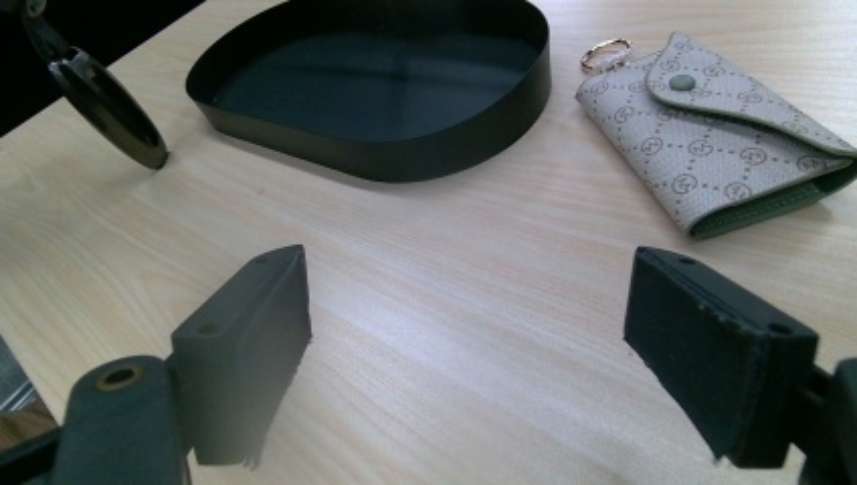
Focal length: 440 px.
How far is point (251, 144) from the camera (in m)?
0.31
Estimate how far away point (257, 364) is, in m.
0.07
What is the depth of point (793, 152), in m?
0.16
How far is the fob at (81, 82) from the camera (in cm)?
27.5
